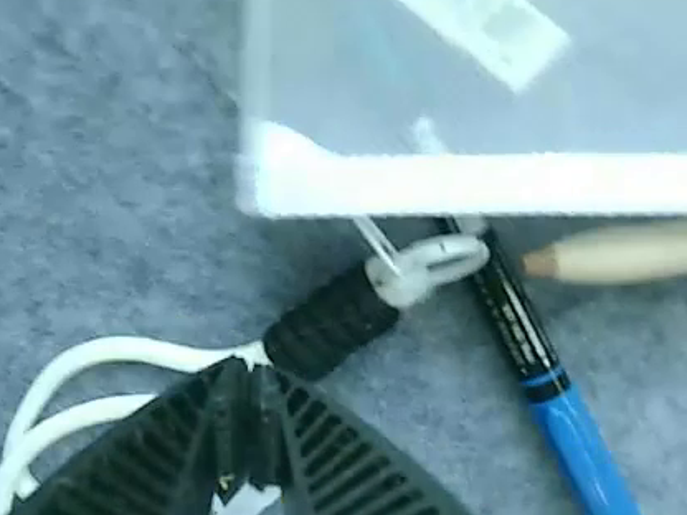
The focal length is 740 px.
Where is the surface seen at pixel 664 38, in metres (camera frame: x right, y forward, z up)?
(0.068, 0.161, 0.046)

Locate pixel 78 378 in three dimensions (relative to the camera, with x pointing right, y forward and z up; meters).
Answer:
(-0.067, 0.185, -0.031)

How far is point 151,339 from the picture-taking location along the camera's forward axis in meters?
0.18

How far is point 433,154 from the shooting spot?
0.550 feet

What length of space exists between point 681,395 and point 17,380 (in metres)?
0.16

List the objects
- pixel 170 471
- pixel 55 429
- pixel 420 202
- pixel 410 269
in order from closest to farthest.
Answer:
pixel 170 471, pixel 420 202, pixel 410 269, pixel 55 429

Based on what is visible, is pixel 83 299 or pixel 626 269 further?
pixel 83 299

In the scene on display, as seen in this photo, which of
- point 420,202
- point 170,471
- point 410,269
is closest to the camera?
point 170,471

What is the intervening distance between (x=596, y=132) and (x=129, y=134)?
10.6 cm

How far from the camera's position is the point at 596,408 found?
174 millimetres

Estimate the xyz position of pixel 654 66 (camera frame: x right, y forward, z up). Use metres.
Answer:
(0.066, 0.162, 0.041)

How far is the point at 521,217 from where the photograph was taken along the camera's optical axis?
16.9 cm

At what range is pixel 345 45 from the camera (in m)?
0.17

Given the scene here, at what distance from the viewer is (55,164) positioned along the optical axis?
17.7 centimetres

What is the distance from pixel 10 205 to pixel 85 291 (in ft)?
0.09

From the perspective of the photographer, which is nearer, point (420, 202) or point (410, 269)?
point (420, 202)

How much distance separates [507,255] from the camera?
17.0 cm

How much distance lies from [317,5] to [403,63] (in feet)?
0.08

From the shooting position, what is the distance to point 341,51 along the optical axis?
0.17 m

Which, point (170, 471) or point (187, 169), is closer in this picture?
point (170, 471)

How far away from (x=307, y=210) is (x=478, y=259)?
0.152 feet

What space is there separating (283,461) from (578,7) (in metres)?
0.12

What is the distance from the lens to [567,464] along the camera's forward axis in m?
0.17
